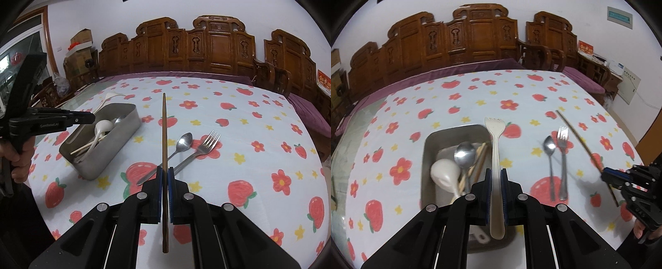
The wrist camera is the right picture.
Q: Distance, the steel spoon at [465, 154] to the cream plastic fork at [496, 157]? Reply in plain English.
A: The real-world distance between the steel spoon at [465, 154] and the cream plastic fork at [496, 157] is approximately 10.0 centimetres.
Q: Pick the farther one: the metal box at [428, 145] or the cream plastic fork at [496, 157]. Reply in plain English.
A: Between the cream plastic fork at [496, 157] and the metal box at [428, 145], the one that lies farther from the camera is the metal box.
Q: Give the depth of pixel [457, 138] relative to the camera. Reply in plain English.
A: Pixel [457, 138] lies at roughly 24.9 centimetres from the camera.
